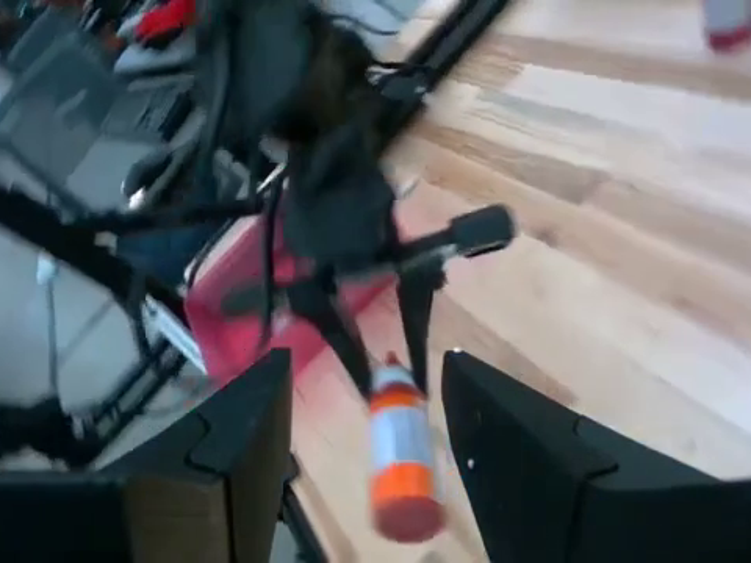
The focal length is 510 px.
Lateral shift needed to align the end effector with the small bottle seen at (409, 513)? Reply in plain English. Lining my fingers up with the small bottle seen at (409, 513) takes a sideways move of 3.2 cm to the right.
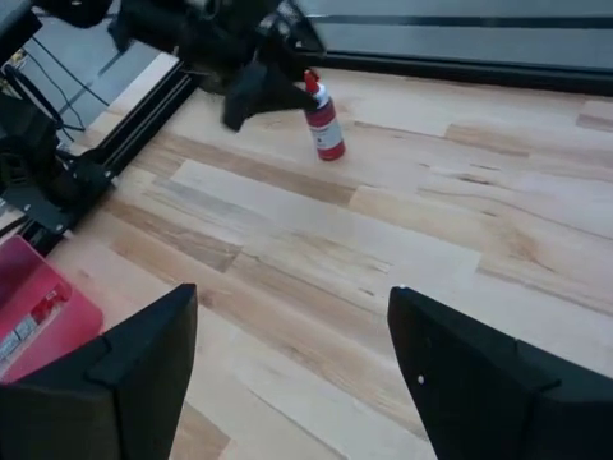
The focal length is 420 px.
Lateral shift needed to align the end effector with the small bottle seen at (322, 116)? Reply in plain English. Lining my fingers up with the small bottle seen at (322, 116) takes a sideways move of 6.2 cm to the right.
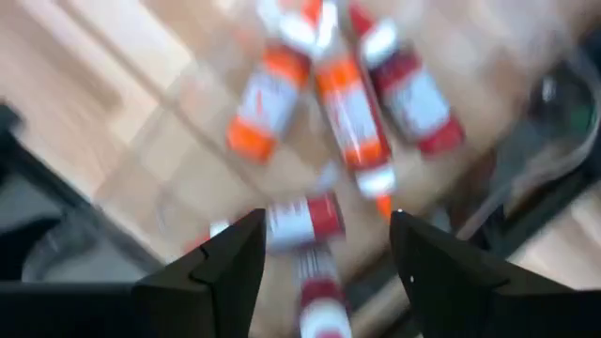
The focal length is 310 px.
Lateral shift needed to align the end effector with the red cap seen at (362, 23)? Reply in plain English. Lining my fingers up with the red cap seen at (362, 23) takes a sideways move of 3.0 cm to the right.
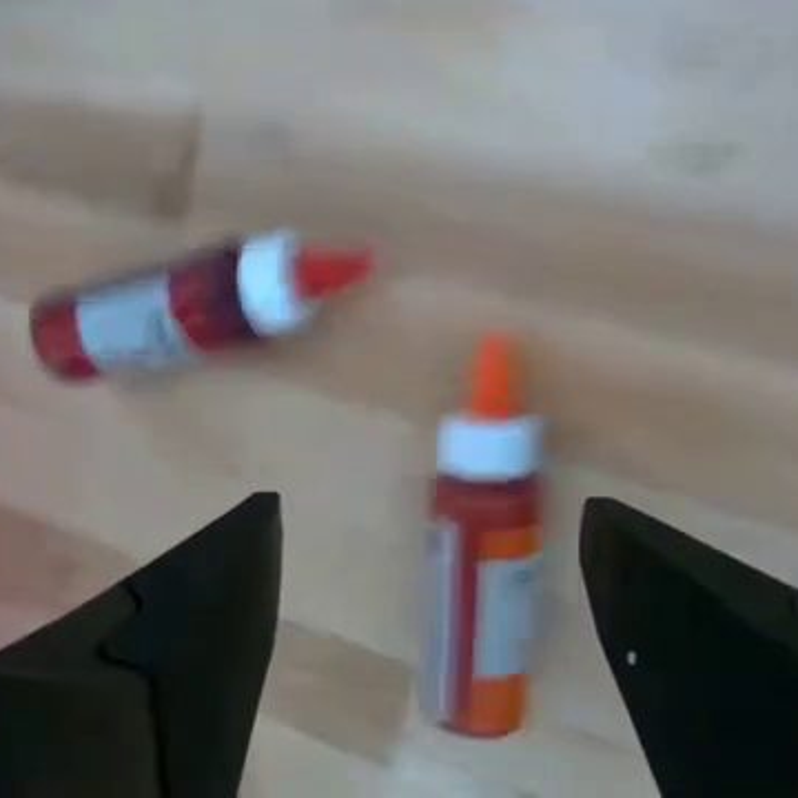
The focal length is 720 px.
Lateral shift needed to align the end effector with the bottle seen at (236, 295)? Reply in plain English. Lining my fingers up with the bottle seen at (236, 295) takes a sideways move of 5.0 cm to the left.
